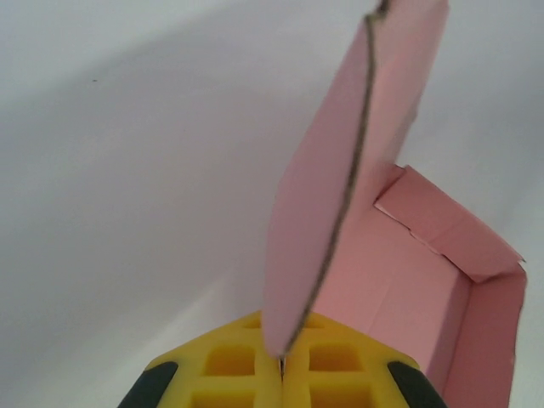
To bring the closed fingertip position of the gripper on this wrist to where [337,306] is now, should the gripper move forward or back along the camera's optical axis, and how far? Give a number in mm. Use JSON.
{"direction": "forward", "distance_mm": 118}

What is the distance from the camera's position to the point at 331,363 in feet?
0.236

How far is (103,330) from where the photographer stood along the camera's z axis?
0.604ft

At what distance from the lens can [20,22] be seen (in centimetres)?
24.0

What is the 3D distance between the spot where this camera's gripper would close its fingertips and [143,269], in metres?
0.134

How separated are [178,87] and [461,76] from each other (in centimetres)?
29.0

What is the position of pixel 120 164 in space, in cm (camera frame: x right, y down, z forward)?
(-10.0, -2.7, 22.3)

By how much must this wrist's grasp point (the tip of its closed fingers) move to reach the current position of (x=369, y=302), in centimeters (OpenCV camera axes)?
(6.3, 2.9, 12.4)

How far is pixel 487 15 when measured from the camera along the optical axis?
39.8 centimetres

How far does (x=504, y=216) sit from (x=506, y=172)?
1.89 inches

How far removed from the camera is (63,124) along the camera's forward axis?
0.733ft

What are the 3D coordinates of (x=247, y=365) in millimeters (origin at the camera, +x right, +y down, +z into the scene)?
(-5, 35, 72)

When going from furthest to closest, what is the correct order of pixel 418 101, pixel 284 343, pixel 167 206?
pixel 418 101 > pixel 167 206 > pixel 284 343

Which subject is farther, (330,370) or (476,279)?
(476,279)

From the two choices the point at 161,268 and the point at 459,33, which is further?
the point at 459,33

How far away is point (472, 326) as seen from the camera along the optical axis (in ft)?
0.725

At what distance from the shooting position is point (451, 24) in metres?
0.375

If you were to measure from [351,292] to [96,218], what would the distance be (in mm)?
169

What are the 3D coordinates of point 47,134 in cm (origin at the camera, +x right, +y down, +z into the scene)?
(-14.7, -4.6, 21.8)

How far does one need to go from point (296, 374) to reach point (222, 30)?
0.976 ft

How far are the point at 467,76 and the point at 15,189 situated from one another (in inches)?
16.26

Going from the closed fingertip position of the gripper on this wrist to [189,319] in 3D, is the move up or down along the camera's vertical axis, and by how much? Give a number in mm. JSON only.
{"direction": "down", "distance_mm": 34}

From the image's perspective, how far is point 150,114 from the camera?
9.57 inches

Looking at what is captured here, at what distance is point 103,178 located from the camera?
21.7 centimetres

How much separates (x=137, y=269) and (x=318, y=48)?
0.819 ft

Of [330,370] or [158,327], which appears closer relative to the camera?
[330,370]

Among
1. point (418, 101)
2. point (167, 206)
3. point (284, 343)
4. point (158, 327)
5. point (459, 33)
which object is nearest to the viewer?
point (284, 343)
